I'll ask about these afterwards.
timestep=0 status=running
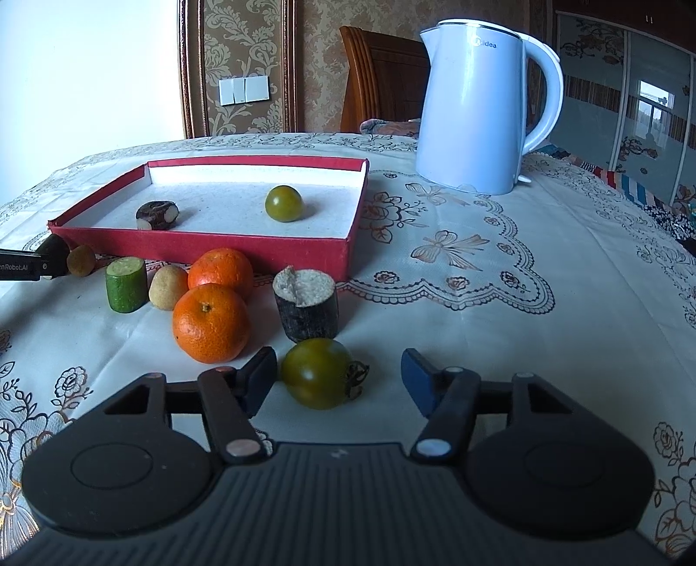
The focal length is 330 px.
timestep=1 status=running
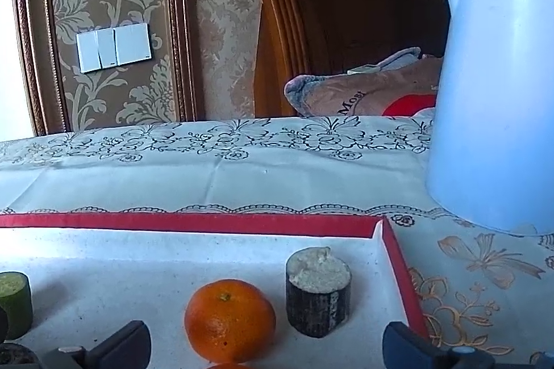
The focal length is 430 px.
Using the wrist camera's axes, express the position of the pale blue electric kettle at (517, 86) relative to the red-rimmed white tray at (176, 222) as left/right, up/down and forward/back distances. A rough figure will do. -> right 10 inches, up 4 inches, back 0 inches
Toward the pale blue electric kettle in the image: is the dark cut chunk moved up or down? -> up
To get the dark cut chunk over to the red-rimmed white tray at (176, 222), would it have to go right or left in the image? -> left
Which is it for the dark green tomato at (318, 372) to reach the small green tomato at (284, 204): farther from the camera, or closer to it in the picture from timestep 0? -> farther
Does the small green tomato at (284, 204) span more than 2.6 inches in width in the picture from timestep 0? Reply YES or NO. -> NO
